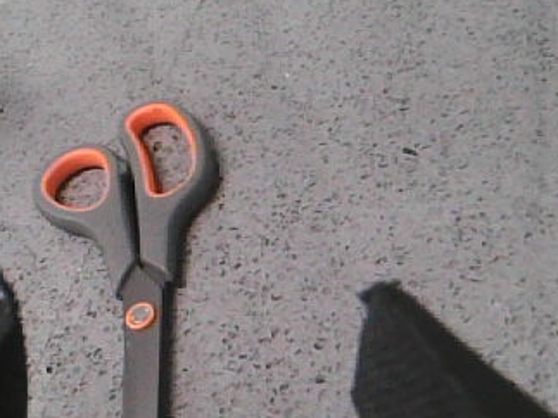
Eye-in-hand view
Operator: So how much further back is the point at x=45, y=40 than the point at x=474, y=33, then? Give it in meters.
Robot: 0.112 m
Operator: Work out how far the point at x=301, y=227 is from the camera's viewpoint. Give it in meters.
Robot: 0.313 m
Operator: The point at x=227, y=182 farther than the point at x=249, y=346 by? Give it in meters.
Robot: 0.060 m
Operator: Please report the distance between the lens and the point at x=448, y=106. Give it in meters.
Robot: 0.335 m
